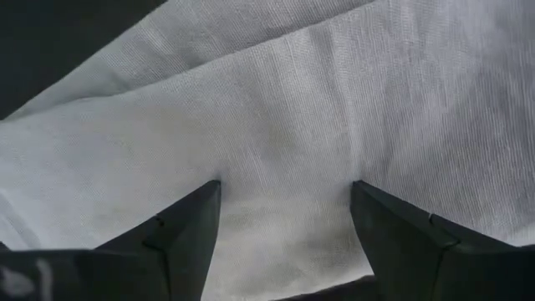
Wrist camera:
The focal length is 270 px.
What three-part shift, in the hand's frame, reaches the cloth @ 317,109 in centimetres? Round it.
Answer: right: 1, up: 4, back: 0
